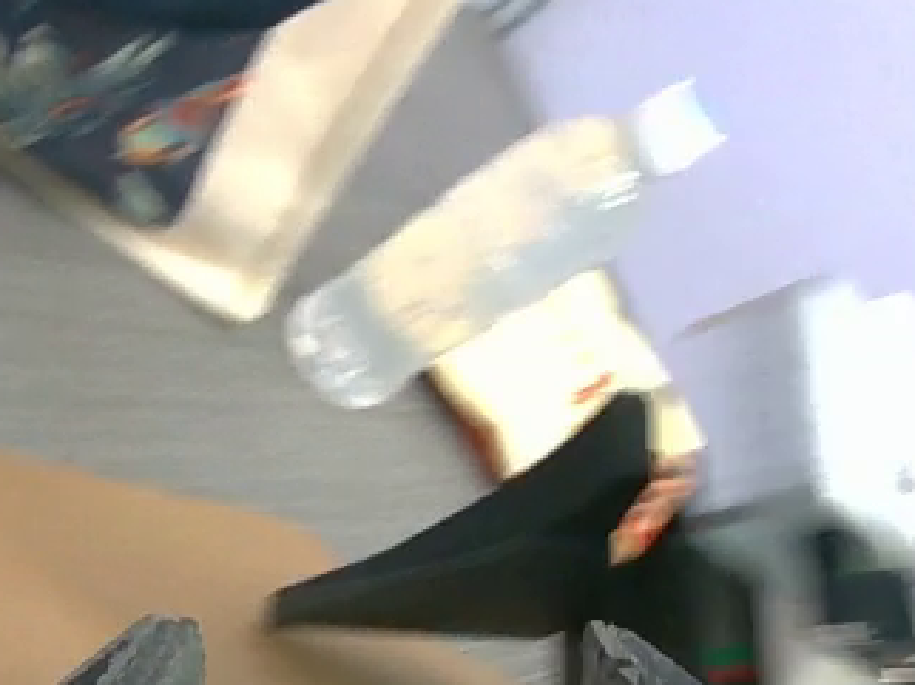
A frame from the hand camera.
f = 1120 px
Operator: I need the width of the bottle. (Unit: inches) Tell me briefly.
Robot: Maybe 2.4 in.
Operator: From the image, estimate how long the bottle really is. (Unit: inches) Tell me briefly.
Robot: around 8.3 in
